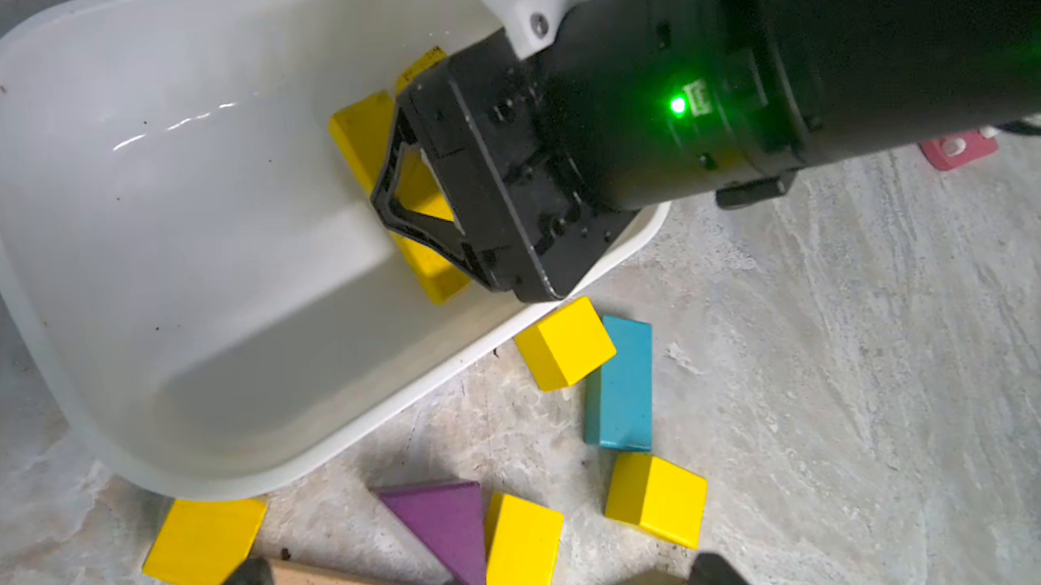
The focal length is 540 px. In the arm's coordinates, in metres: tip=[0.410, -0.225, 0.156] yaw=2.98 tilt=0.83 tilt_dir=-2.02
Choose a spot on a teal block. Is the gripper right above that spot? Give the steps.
Teal block: at (616, 425)
Where the gripper would land: (389, 511)
Offset right in the image ≈ 0.107 m
Offset up in the image ≈ 0.032 m
Image right, in the arm's axes = (cos(yaw), sin(yaw)) = (cos(2.98), sin(2.98)) = (-0.987, 0.161)
Image up, in the arm's axes = (-sin(yaw), cos(yaw)) = (-0.161, -0.987)
Move = offset right × image right + offset up × image up = 0.107 × (-0.987, 0.161) + 0.032 × (-0.161, -0.987) = (-0.111, -0.014) m
Target = tip + move = (0.410, -0.225) + (-0.111, -0.014) = (0.299, -0.239) m
Distance to move = √((-0.111)² + (-0.014)²) = 0.112 m
Lined up (within 0.02 m)? 0.112 ≥ 0.02, so no
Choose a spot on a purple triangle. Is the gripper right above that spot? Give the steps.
Purple triangle: at (435, 509)
Where the gripper would land: (389, 511)
Offset right in the image ≈ 0.017 m
Offset up in the image ≈ 0.001 m
Image right, in the arm's axes = (cos(yaw), sin(yaw)) = (cos(2.98), sin(2.98)) = (-0.987, 0.161)
Image up, in the arm's axes = (-sin(yaw), cos(yaw)) = (-0.161, -0.987)
Move = offset right × image right + offset up × image up = 0.017 × (-0.987, 0.161) + 0.001 × (-0.161, -0.987) = (-0.017, 0.002) m
Target = tip + move = (0.410, -0.225) + (-0.017, 0.002) = (0.393, -0.223) m
Distance to move = √((-0.017)² + 0.002²) = 0.017 m
Lined up (within 0.02 m)? 0.017 < 0.02, so yes
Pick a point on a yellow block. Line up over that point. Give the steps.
Yellow block: at (520, 525)
Where the gripper would land: (389, 511)
Offset right in the image ≈ 0.057 m
Offset up in the image ≈ -0.008 m
Image right, in the arm's axes = (cos(yaw), sin(yaw)) = (cos(2.98), sin(2.98)) = (-0.987, 0.161)
Image up, in the arm's axes = (-sin(yaw), cos(yaw)) = (-0.161, -0.987)
Move = offset right × image right + offset up × image up = 0.057 × (-0.987, 0.161) + (-0.008) × (-0.161, -0.987) = (-0.055, 0.017) m
Target = tip + move = (0.410, -0.225) + (-0.055, 0.017) = (0.355, -0.208) m
Distance to move = √((-0.055)² + 0.017²) = 0.058 m
Lined up already (within 0.02 m)? 0.058 ≥ 0.02, so no
